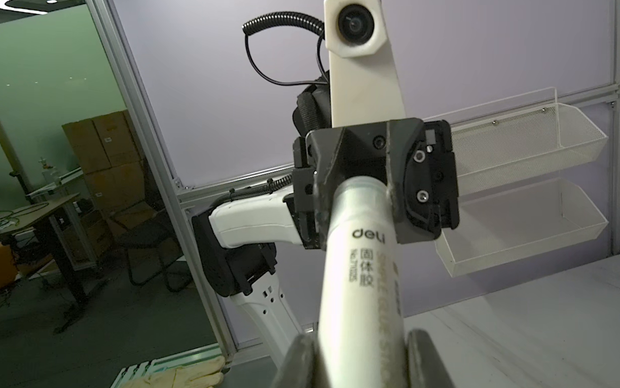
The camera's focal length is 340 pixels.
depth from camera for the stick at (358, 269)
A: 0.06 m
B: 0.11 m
B

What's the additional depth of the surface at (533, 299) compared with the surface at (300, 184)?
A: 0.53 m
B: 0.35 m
A

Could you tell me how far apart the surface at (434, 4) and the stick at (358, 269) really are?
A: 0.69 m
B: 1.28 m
A

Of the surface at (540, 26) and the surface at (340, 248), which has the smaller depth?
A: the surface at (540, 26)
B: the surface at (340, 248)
B

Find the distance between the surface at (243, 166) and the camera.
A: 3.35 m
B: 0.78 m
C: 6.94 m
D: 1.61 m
B

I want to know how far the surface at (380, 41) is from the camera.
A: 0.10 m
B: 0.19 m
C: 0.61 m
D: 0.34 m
B

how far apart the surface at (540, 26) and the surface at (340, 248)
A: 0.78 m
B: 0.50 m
A

